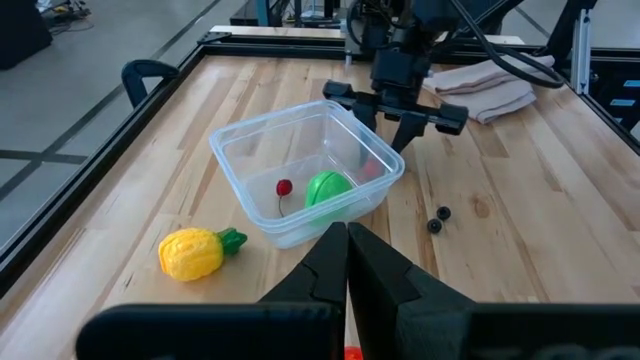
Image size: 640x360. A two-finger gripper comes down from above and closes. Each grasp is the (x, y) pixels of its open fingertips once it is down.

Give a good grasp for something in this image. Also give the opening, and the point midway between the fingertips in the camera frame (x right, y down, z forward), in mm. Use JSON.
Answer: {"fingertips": [[159, 275], [249, 234]], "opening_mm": 90, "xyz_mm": [-112, 69, 316]}

